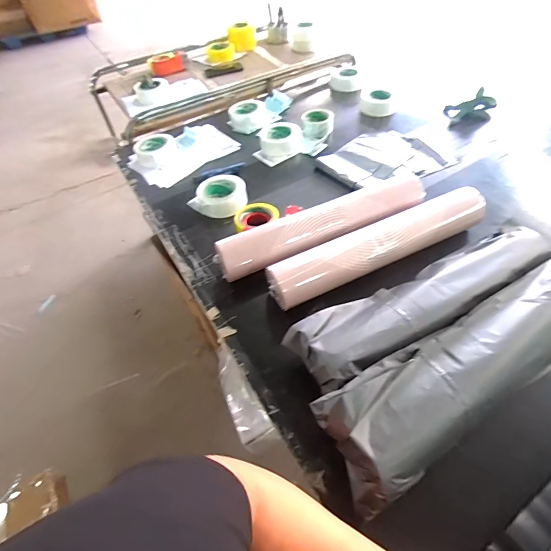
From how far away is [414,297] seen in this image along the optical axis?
579mm

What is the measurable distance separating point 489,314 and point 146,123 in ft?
3.891

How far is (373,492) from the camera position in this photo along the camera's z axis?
1.411 ft

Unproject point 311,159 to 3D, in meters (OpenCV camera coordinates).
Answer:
(0.112, -0.358, 1.034)

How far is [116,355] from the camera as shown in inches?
71.12

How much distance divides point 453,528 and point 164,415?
137.7cm

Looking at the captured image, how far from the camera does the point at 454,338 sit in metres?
0.518

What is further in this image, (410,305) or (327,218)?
(327,218)

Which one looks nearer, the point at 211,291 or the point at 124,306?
the point at 211,291

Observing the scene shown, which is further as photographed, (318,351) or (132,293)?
(132,293)

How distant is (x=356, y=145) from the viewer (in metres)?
1.058

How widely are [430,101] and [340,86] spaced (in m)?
0.363

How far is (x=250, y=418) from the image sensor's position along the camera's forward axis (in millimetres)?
1051

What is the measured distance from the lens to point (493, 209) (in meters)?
0.882

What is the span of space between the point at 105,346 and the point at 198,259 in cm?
137.8

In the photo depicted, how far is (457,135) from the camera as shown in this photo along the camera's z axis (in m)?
1.082

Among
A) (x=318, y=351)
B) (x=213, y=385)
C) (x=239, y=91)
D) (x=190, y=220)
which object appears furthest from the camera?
(x=213, y=385)

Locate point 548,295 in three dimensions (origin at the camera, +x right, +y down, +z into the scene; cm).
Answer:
(44.3, 3.2, 54.6)

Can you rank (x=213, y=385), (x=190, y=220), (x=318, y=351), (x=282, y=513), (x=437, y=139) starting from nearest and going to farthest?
(x=282, y=513), (x=318, y=351), (x=190, y=220), (x=437, y=139), (x=213, y=385)

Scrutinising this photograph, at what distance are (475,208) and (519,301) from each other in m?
0.271

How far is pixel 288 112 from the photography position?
124.4 centimetres

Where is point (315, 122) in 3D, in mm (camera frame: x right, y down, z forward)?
(133, -503, 1104)

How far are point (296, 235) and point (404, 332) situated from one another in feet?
1.008
